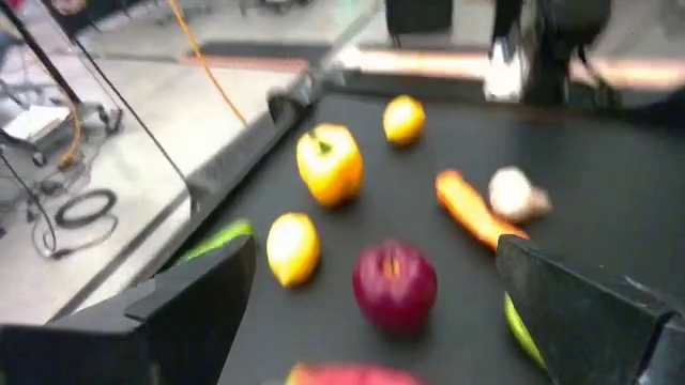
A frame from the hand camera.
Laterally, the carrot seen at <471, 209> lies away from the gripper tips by 122 millimeters to the right.
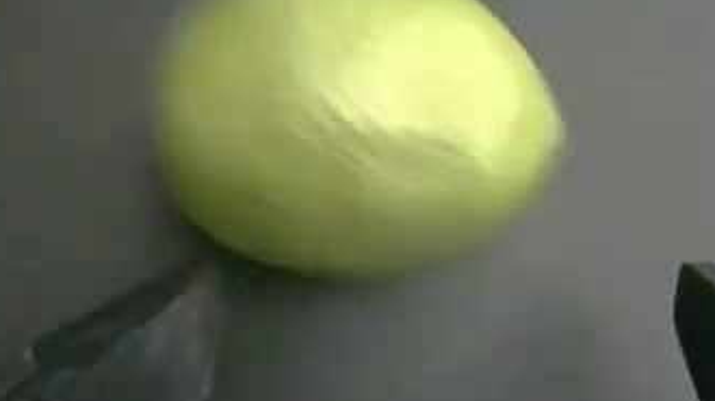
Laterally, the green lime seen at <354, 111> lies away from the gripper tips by 16 millimeters to the left.
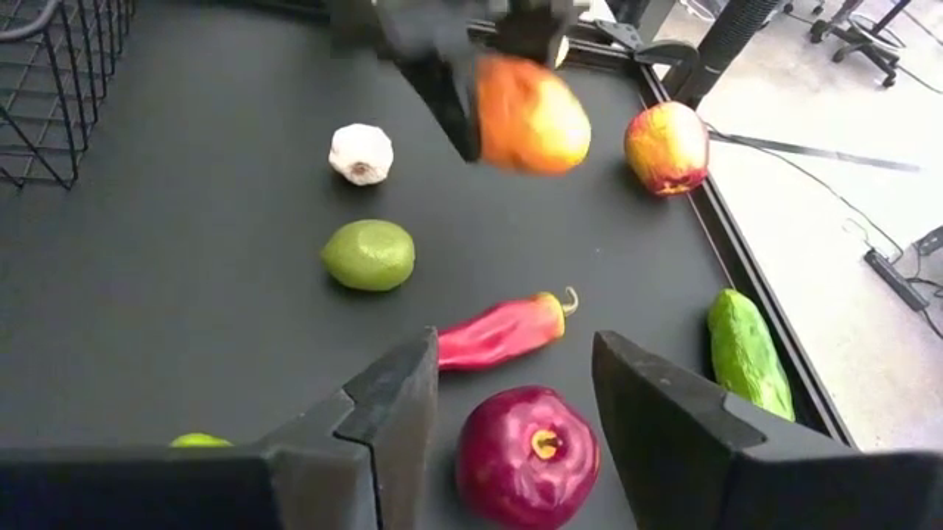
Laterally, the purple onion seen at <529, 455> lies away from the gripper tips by 15 millimeters to the right.
